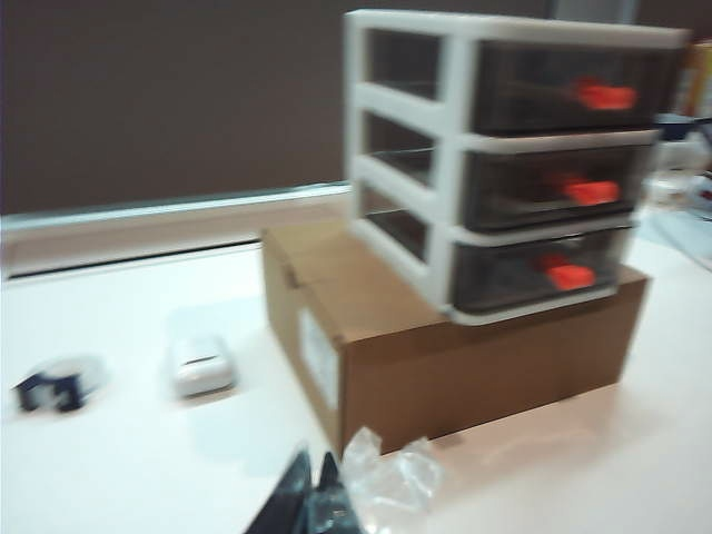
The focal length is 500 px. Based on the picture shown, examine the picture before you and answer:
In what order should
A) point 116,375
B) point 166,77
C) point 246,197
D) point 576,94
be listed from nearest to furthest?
1. point 576,94
2. point 116,375
3. point 166,77
4. point 246,197

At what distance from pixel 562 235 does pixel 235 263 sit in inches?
14.43

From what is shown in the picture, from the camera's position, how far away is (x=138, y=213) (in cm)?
63.6

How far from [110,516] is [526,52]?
0.315 metres

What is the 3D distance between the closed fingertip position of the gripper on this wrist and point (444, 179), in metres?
0.203

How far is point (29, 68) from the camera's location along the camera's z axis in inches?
20.76

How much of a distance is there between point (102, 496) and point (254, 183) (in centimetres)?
48.2

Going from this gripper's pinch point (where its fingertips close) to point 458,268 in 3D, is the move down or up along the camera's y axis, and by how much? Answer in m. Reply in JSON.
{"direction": "up", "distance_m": 0.038}

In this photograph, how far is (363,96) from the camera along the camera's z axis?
345 mm

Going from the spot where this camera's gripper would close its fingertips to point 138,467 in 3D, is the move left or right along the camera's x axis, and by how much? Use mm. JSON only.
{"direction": "left", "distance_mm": 126}

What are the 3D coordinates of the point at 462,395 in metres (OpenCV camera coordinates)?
(0.063, 0.083, 0.331)

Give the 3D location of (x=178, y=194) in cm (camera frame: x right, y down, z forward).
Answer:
(-24.3, -9.6, 65.8)

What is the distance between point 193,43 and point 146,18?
0.053m

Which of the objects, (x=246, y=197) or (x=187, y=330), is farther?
(x=246, y=197)

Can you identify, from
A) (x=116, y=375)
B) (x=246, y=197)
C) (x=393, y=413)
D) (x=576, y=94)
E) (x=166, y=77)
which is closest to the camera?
(x=576, y=94)

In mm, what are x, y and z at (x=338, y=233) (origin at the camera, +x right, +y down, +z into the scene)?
(-21, -28, 399)

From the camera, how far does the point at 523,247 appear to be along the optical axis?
28.2cm

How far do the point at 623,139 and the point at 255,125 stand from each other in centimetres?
49.8

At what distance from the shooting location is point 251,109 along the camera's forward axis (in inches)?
25.58

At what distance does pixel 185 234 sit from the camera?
0.615 meters

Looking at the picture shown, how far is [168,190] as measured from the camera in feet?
2.133

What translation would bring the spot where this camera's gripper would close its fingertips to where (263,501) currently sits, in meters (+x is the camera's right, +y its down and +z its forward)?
(-0.048, 0.093, 0.191)

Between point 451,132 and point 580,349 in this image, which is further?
point 580,349

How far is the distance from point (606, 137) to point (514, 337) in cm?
13.2

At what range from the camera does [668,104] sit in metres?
0.271

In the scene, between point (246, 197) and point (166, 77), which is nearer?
point (166, 77)

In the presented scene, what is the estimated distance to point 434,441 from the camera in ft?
1.087
